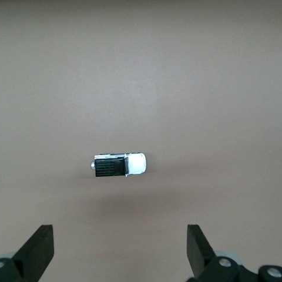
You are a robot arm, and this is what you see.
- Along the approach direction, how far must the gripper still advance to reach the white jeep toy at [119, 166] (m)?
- ~0.370 m.
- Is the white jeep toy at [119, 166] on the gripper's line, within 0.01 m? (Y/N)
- N.
